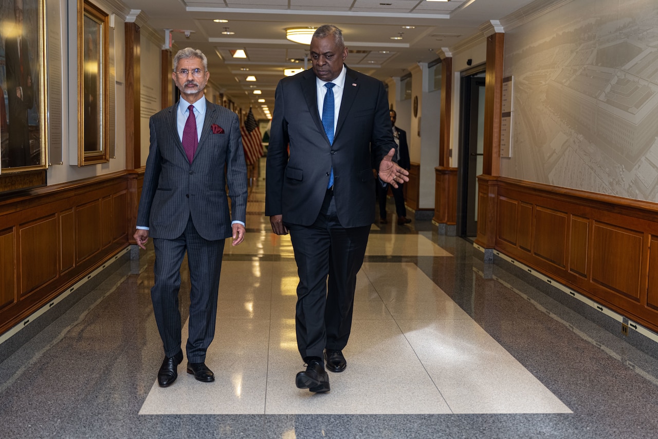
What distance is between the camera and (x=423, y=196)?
1172cm

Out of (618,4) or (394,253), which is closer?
(618,4)

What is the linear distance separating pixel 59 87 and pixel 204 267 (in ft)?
8.35

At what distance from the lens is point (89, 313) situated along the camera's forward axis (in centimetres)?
487

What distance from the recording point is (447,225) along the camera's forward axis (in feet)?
32.0

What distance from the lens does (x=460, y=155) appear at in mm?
9492

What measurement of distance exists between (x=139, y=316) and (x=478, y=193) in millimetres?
4960

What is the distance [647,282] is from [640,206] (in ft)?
1.61

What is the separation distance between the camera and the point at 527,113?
22.2ft

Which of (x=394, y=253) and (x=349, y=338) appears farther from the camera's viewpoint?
(x=394, y=253)

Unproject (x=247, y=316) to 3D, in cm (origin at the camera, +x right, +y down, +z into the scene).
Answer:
(-59, 70, 477)

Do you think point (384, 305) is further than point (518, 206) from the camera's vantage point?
No

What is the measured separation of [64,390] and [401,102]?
1166cm

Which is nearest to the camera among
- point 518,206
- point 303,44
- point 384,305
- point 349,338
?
point 349,338

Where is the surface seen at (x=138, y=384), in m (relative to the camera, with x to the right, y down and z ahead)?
(-0.98, 0.84, 3.37)

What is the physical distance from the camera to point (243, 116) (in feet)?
104

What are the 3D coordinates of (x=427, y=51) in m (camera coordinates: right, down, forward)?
(1.51, -2.57, 10.09)

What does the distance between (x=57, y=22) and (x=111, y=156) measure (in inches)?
74.4

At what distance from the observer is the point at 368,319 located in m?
4.75

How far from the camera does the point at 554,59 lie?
6.03 meters

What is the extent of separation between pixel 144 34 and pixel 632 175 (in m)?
5.90

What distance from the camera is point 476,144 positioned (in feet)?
31.0

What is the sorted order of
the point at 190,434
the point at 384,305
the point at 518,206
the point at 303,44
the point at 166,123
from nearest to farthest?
the point at 190,434
the point at 166,123
the point at 384,305
the point at 518,206
the point at 303,44
